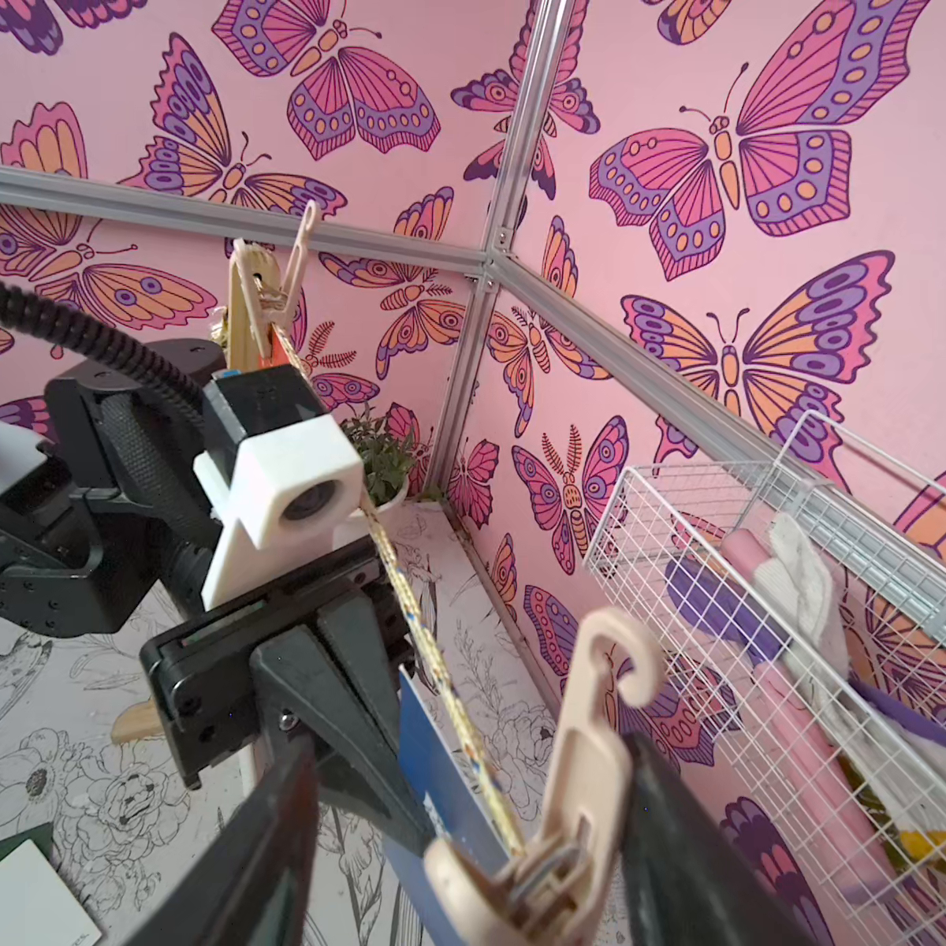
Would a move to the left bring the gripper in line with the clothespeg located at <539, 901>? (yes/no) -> no
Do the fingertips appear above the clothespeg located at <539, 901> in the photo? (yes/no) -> yes
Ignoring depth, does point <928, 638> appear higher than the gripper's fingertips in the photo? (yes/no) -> yes
